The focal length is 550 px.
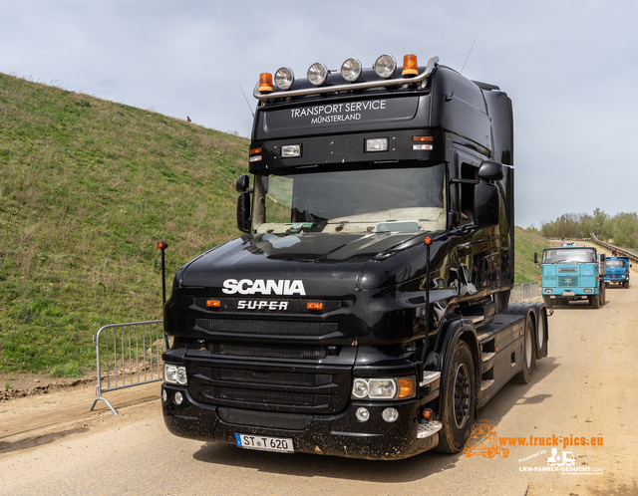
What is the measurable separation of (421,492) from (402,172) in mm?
2896

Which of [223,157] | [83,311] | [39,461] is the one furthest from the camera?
[223,157]

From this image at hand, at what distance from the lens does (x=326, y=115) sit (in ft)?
19.0

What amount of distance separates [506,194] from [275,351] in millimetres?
4926

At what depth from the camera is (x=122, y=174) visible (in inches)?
928

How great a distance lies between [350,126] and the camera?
5.61 m

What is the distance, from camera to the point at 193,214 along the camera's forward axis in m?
22.2

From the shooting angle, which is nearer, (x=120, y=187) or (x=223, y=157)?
(x=120, y=187)

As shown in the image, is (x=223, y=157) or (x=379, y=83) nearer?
(x=379, y=83)

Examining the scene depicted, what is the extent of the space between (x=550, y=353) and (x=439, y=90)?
772 cm

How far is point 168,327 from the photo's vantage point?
4.80 meters

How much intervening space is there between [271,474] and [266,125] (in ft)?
11.7

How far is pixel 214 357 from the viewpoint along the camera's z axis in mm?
4531

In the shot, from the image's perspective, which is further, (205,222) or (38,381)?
(205,222)

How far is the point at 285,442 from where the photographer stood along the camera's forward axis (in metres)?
4.27

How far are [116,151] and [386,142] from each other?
78.8 feet

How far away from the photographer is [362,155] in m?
5.55

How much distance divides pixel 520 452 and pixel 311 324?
2521mm

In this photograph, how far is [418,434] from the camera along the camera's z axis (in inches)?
168

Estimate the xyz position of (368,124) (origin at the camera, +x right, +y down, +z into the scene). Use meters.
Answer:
(0.50, -1.25, 5.57)

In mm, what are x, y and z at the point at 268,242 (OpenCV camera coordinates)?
(-484, -53, 5297)

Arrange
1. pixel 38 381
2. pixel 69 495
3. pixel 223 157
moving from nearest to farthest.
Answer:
pixel 69 495 → pixel 38 381 → pixel 223 157

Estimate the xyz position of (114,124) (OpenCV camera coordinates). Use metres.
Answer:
(-12.02, -7.22, 32.34)
